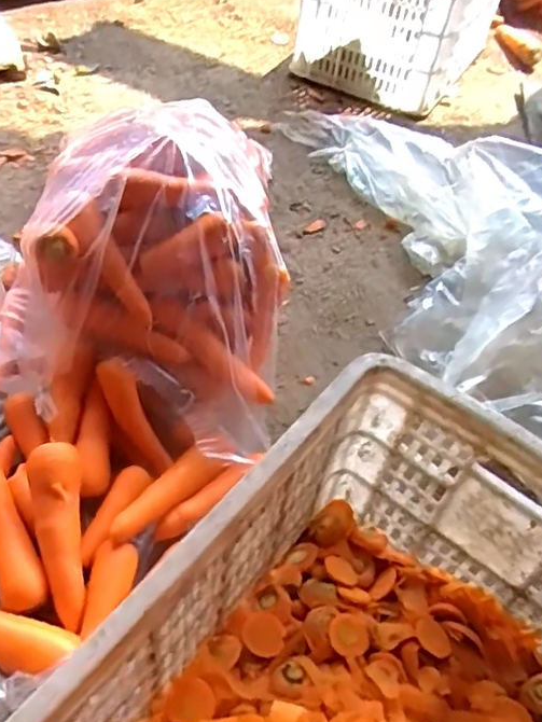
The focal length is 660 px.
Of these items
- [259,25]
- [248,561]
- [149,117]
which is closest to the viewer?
[248,561]

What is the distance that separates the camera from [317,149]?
4.042ft

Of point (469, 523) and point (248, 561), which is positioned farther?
point (469, 523)

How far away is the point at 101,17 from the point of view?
1.534 meters

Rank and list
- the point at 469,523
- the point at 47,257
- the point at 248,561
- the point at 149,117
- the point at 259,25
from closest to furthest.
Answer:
1. the point at 248,561
2. the point at 469,523
3. the point at 47,257
4. the point at 149,117
5. the point at 259,25

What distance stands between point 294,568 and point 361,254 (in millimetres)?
572

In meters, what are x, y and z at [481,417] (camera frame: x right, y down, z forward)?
(0.174, 0.047, 0.561)

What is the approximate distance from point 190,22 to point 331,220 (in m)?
0.775

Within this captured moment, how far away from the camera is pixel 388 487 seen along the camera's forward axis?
68.8 cm

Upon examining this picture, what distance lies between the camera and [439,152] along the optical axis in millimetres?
1144

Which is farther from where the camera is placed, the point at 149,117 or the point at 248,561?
the point at 149,117

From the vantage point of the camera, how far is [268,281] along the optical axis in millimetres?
796

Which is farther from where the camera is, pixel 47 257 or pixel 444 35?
pixel 444 35

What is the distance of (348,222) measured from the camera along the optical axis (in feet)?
3.753

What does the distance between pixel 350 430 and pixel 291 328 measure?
1.157 ft

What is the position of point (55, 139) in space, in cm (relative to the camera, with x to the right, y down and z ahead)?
(-39.9, -41.0, 119.8)

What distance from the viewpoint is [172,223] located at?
781mm

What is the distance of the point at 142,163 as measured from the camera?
76.9 cm

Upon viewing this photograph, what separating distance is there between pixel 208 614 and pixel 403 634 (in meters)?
0.197

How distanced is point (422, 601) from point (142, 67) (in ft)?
3.949

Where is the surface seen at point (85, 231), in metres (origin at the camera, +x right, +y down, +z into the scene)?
(-0.213, -0.149, 0.748)

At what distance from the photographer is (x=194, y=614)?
0.521 meters

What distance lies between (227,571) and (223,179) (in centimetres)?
48.2
